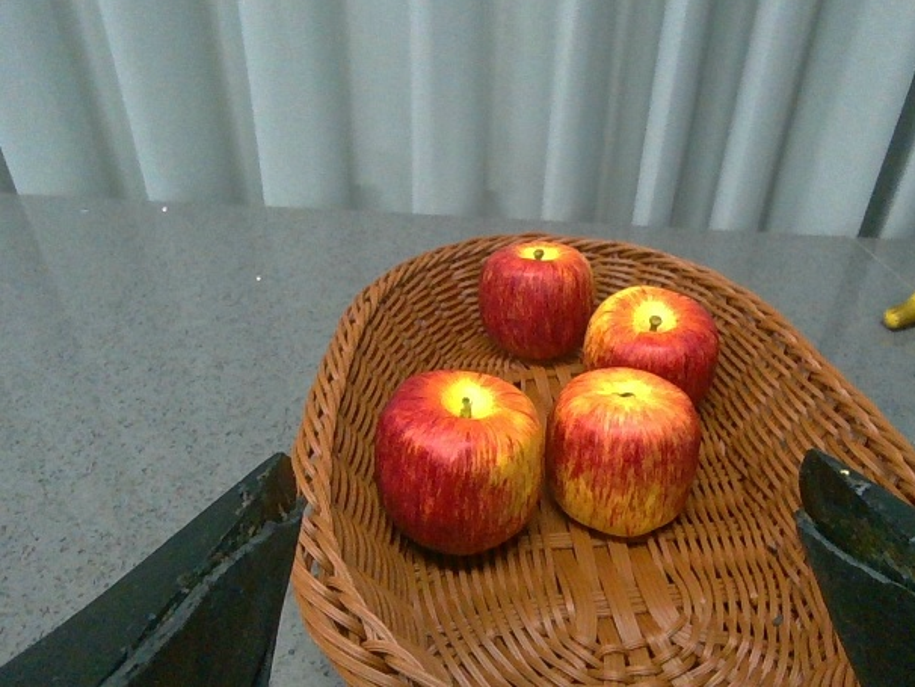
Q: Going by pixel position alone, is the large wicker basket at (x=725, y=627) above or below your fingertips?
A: below
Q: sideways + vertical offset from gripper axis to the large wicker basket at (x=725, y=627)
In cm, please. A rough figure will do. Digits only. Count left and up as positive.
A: [-8, -14]
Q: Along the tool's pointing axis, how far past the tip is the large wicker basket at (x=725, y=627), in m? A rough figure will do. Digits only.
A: 0.06
